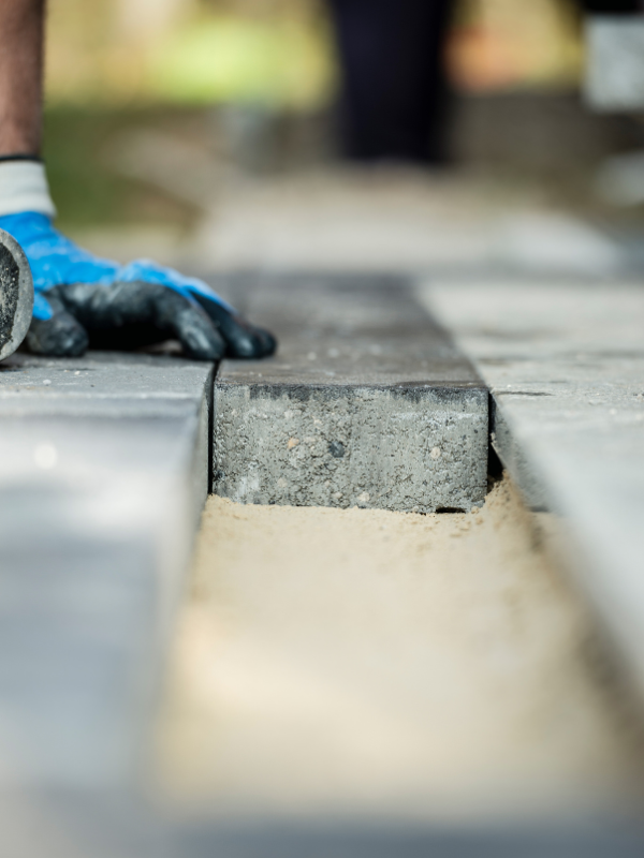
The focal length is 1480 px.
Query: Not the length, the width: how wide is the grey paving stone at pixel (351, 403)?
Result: I'd estimate 7.5 inches.
